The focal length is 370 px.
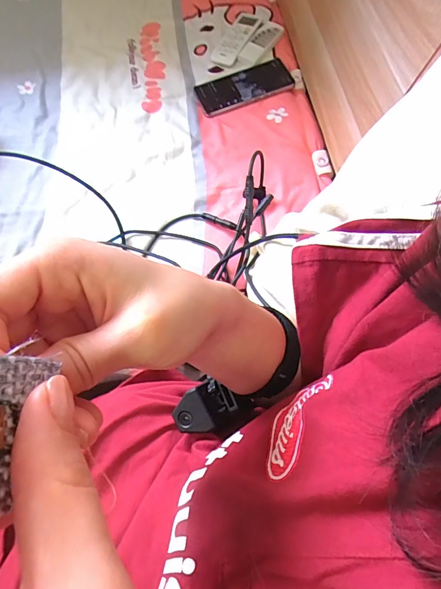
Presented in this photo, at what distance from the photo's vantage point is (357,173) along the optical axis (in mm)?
354

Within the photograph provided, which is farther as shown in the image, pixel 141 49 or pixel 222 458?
pixel 141 49

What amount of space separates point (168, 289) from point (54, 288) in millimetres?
42

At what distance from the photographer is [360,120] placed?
19.26 inches

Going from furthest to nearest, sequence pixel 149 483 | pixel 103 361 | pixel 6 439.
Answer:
pixel 149 483 > pixel 103 361 > pixel 6 439

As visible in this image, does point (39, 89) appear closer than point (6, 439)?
No

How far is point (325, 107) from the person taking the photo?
0.570 m

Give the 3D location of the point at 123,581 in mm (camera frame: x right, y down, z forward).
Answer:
(-19, 57, 73)

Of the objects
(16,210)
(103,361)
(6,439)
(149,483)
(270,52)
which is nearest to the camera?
(6,439)

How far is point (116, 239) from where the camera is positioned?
0.514 m

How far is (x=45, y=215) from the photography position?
0.542m

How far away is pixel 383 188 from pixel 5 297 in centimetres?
35.7

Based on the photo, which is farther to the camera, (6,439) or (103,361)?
(103,361)

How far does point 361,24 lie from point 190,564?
1.966 ft

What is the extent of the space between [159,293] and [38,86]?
2.361ft

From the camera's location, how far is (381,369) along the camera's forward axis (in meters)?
0.168

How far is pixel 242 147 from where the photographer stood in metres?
0.587

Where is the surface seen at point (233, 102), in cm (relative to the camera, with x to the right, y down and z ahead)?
(2.2, -32.4, 62.6)

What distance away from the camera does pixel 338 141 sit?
0.537 m

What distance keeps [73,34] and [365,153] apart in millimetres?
682

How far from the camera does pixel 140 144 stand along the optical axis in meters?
0.615

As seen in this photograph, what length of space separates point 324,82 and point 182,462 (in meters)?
0.589

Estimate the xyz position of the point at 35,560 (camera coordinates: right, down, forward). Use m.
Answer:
(-0.036, 0.052, 0.071)
